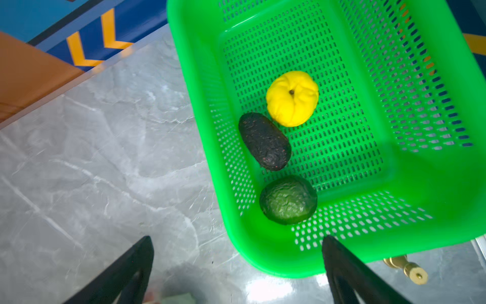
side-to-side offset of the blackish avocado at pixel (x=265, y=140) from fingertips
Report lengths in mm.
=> 39 right
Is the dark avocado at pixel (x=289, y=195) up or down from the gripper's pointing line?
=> down
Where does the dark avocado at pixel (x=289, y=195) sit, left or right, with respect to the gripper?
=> right
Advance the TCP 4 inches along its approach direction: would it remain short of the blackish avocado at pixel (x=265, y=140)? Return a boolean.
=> True
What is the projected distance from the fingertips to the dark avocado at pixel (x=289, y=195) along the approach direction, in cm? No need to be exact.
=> 10
